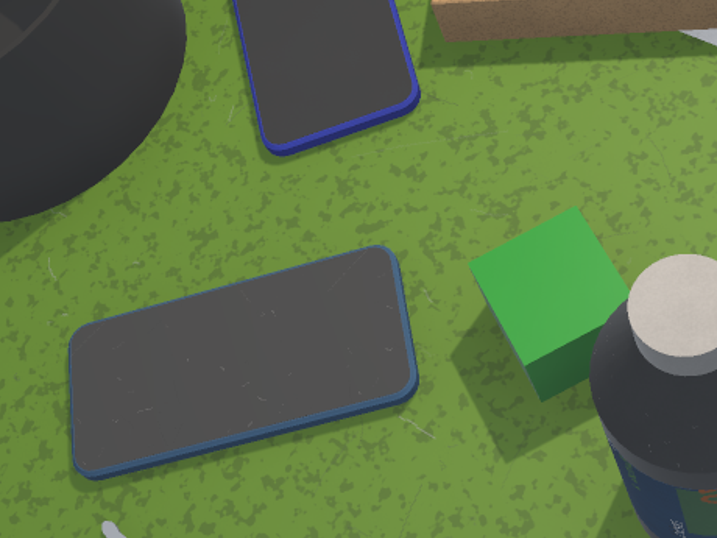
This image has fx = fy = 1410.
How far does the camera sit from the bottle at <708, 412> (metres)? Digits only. 0.382
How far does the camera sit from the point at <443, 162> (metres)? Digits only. 0.585
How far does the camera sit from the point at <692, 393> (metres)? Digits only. 0.380
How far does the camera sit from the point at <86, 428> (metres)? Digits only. 0.566
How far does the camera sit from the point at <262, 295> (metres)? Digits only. 0.571
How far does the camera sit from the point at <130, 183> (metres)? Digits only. 0.628
